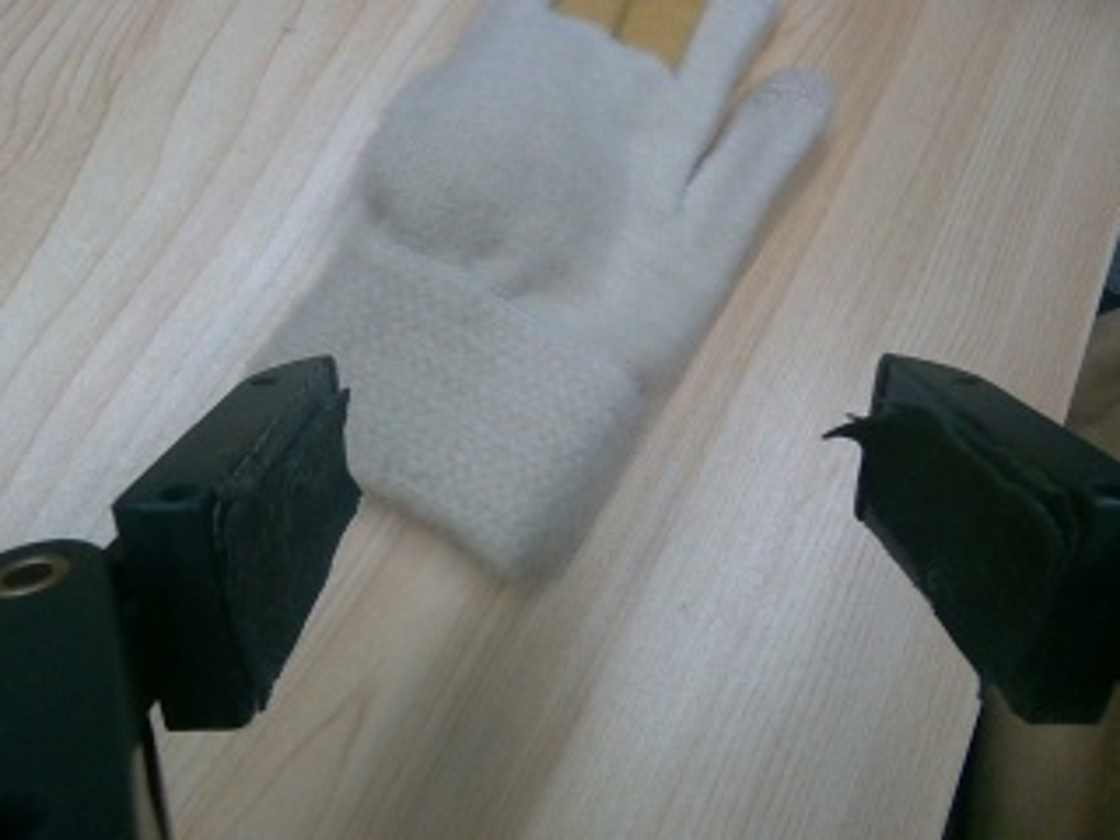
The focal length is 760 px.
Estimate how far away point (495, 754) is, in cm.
15.2
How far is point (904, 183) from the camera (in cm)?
21.7
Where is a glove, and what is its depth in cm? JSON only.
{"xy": [558, 204], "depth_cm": 17.3}
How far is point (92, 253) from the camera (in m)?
0.172
